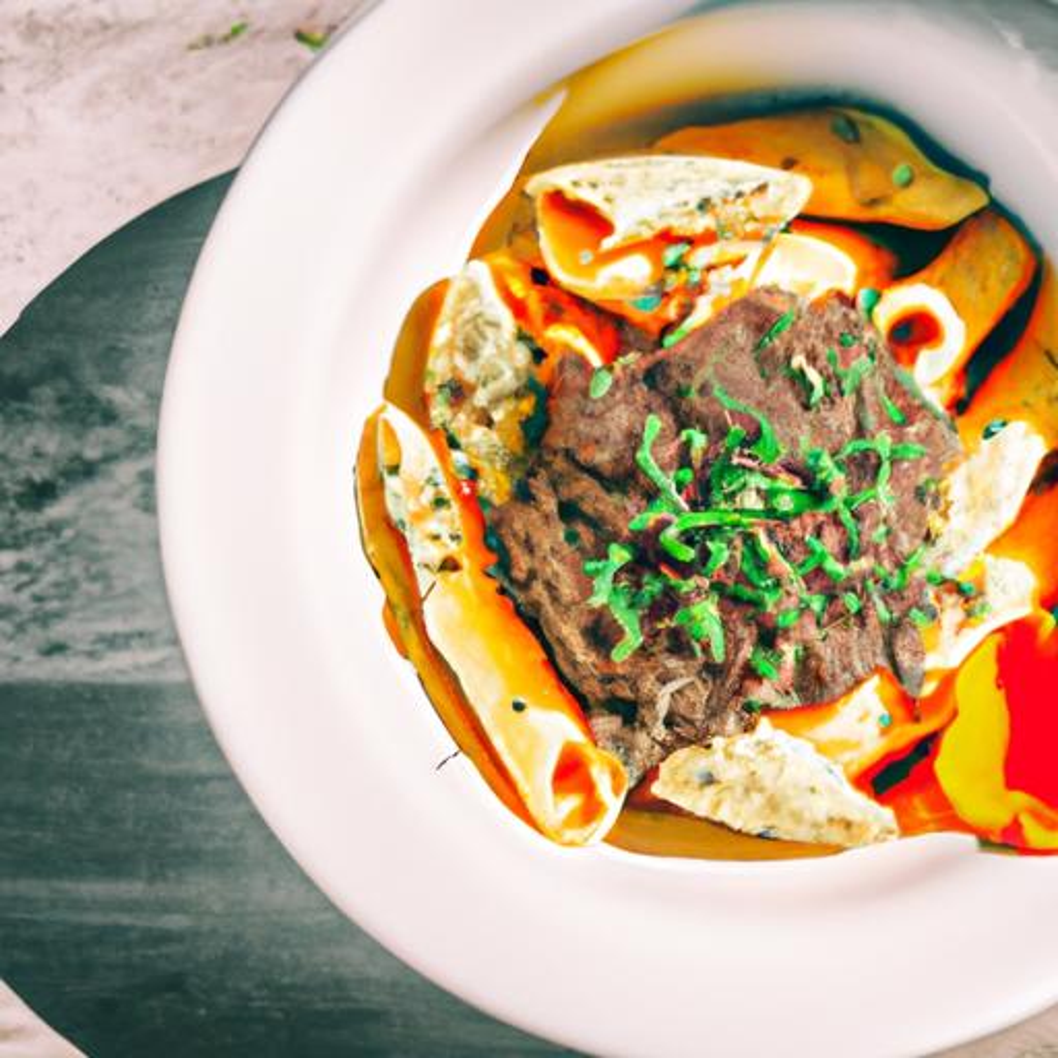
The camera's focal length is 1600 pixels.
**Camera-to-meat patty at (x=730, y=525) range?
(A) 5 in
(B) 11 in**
(B)

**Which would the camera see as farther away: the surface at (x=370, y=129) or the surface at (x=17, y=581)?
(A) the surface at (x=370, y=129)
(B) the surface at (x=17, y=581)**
(B)

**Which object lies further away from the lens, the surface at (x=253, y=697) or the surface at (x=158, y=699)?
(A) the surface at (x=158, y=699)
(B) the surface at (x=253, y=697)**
(A)

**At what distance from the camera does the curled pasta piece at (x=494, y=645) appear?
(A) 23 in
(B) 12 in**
(B)

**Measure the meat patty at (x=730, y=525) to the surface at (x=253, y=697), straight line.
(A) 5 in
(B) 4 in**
(B)

